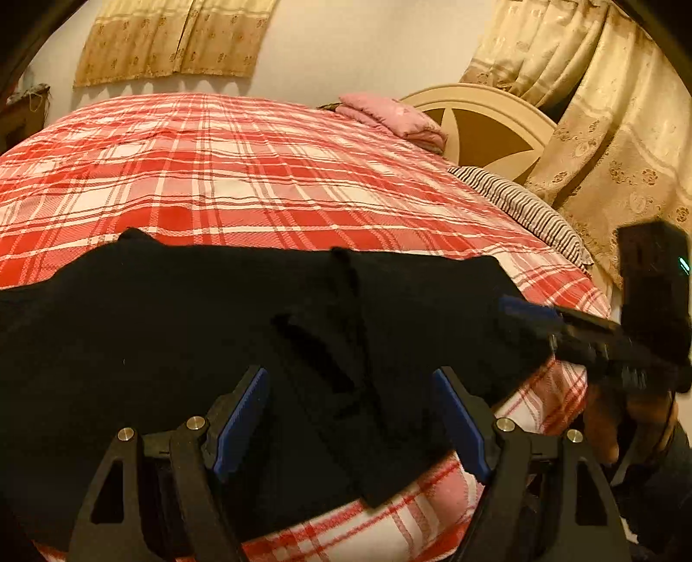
The pants near [173, 346] lies at roughly ten centimetres from the camera.
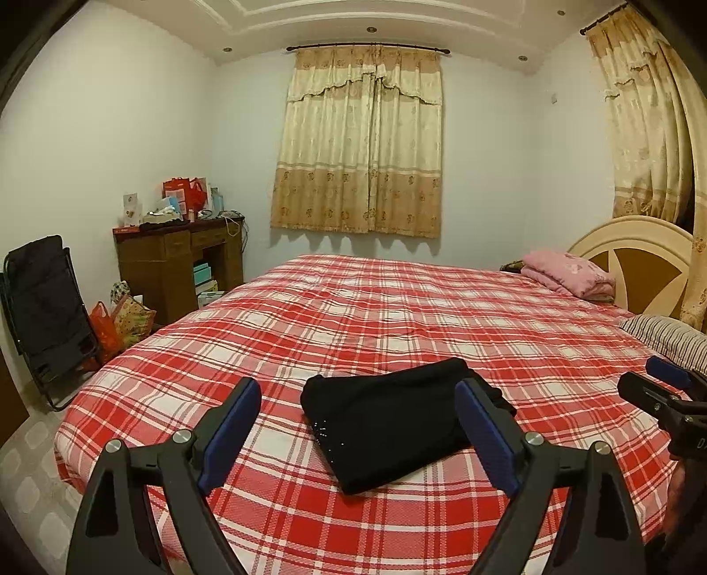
The wooden desk near [177, 261] lies at roughly one hundred fifty-three centimetres from the camera.
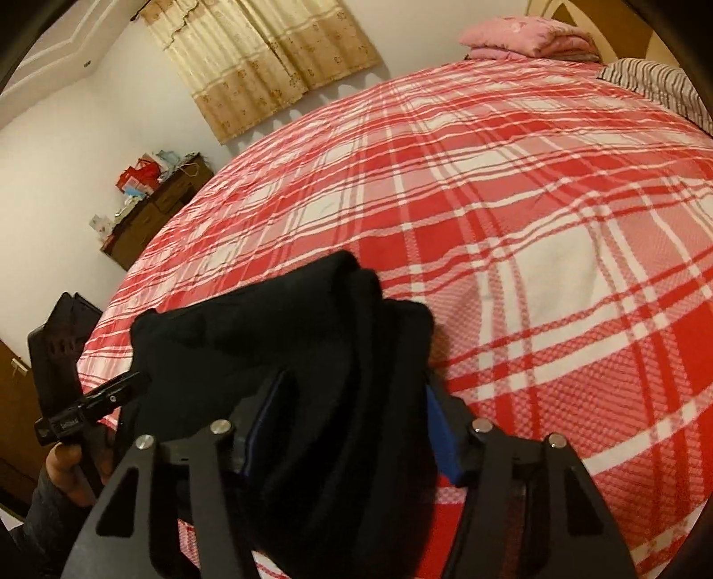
The cluttered wooden dresser near [151, 214] lies at roughly one hundred sixty centimetres from the camera.
